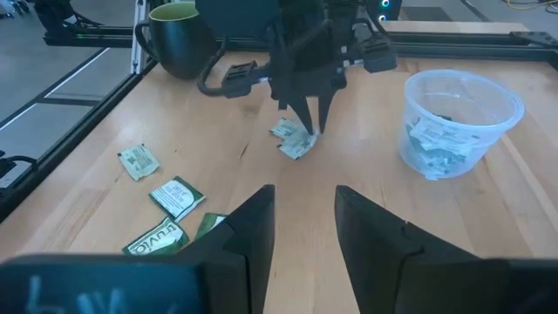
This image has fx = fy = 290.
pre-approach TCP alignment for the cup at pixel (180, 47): Left: 16.3 cm, then up: 5.8 cm
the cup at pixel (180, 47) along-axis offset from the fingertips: 37.8 cm
